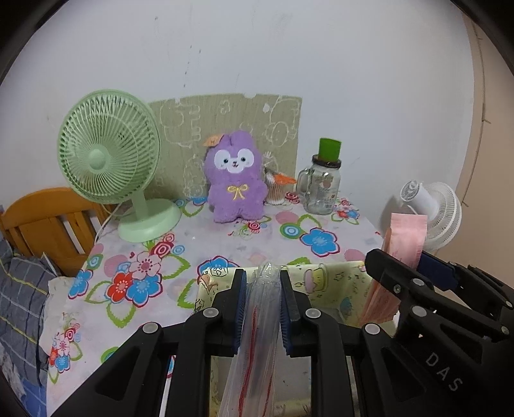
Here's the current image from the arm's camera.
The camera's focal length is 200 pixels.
**Question:** If the rule is 'grab the pink packet at <404, 239> unless it is farther from the camera than the green desk fan', should the pink packet at <404, 239> be grabbed?
**Answer:** yes

**Question:** Which way should I push the purple plush toy to get it farther from the pink packet at <404, 239>: right or left, from the camera's view?
**Answer:** left

**Question:** Which is nearer the left edge of the frame, the purple plush toy or the pink packet at <404, 239>?
**Answer:** the purple plush toy

**Question:** If fog creeps into the image from the bottom edge, which of the pink packet at <404, 239> or the purple plush toy is swallowed first?
**Answer:** the pink packet

**Question:** Right or left: which direction should I push the green desk fan to widen its gap from the photo's centre line?
**Answer:** left

**Question:** Were the two exactly the same model, which would appear tinier in this gripper's view, the pink packet at <404, 239> or the green desk fan?
**Answer:** the green desk fan

